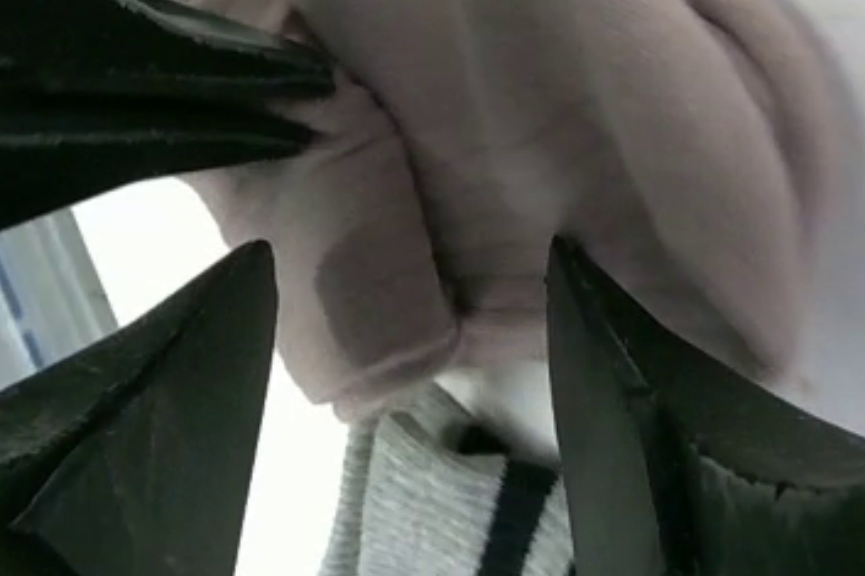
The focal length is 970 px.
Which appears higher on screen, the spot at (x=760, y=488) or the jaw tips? the jaw tips
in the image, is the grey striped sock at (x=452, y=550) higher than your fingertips no
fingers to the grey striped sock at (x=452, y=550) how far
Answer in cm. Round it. 7
